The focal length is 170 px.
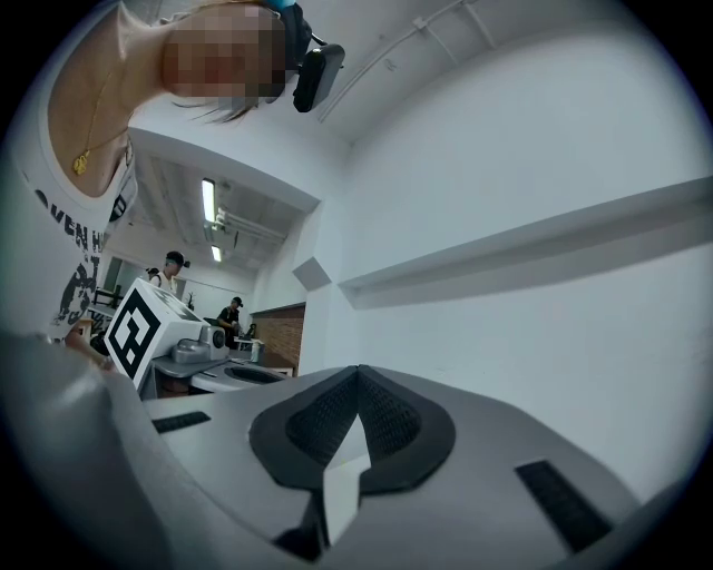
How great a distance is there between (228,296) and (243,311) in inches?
33.93

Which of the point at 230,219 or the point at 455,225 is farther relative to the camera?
the point at 230,219

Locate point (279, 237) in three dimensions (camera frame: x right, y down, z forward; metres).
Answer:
(-1.663, -0.964, 3.323)

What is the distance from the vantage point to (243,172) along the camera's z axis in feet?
3.313

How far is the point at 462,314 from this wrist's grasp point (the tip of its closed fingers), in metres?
0.668

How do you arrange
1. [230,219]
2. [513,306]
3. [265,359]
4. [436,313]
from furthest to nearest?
[230,219], [265,359], [436,313], [513,306]

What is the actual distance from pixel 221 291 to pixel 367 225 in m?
7.373

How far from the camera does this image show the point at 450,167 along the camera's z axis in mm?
627

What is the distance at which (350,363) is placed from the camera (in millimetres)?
1043

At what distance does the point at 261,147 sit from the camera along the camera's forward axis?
1.040 metres

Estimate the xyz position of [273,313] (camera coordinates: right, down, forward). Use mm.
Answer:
(-1705, 626, 3185)

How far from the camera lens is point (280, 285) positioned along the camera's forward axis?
2.622 metres

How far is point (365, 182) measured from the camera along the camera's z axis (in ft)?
3.908

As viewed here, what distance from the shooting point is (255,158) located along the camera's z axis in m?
1.005

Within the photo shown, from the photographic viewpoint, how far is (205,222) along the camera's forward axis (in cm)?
267.1

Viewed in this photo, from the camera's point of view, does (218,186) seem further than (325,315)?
Yes

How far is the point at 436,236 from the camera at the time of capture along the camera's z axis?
24.51 inches

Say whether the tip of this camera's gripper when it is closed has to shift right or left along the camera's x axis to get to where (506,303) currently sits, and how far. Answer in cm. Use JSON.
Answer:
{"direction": "right", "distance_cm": 54.6}

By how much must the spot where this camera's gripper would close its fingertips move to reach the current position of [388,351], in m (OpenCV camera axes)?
(0.174, 0.314, 0.744)

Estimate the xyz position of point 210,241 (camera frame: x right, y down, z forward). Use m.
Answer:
(-3.880, -1.105, 3.519)

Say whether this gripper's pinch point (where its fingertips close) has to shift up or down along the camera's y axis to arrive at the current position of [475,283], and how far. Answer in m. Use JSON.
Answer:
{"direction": "up", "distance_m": 0.051}

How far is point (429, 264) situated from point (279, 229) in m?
3.769

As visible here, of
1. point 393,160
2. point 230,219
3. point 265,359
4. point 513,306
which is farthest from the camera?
point 230,219

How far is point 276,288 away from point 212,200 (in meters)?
1.938

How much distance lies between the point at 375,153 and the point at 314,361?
1.696 meters

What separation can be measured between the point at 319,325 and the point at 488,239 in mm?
1051

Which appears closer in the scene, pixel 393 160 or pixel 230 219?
pixel 393 160
